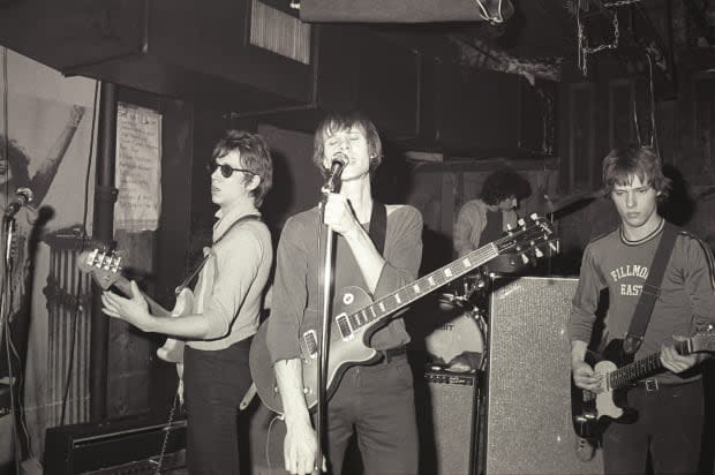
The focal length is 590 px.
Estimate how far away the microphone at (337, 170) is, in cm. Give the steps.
Edge pixels: (341, 152), (330, 192)
True size across the view ≈ 13.6 cm
Apparent size = √((341 - 330)² + (192 - 152)²) = 41 px
Distance = focal length × true size / apparent size = 590 × 13.6 / 41 = 195.7 cm
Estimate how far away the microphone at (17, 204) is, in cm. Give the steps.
Edge pixels: (28, 188), (11, 218)
True size across the view ≈ 19.4 cm
Apparent size = √((28 - 11)² + (218 - 188)²) = 34 px
Distance = focal length × true size / apparent size = 590 × 19.4 / 34 = 336.6 cm
